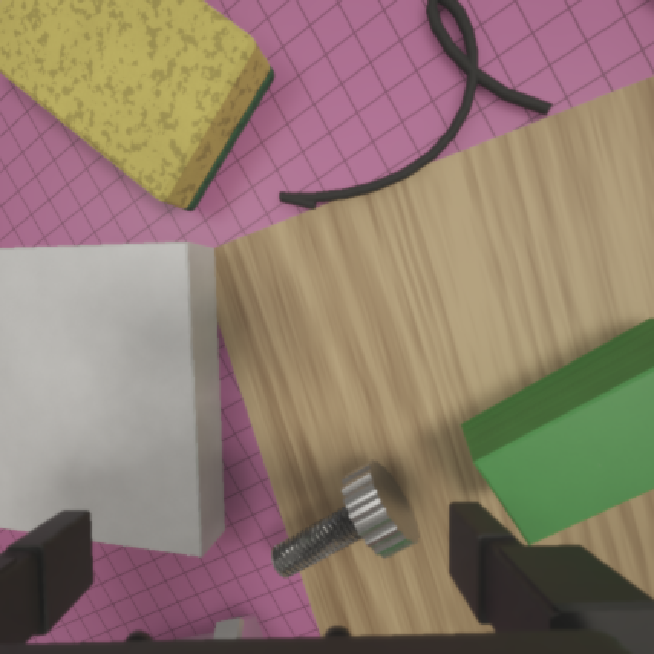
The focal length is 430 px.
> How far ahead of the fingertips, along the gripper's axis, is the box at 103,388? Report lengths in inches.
approximately 2.9 in
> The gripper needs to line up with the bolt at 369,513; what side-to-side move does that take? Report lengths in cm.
3.6 cm right
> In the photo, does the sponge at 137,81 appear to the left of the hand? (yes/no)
yes
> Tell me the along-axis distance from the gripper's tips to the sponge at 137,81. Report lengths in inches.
approximately 2.1 in
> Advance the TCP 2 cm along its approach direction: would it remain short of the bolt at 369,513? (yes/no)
yes
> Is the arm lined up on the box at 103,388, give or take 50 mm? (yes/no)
no
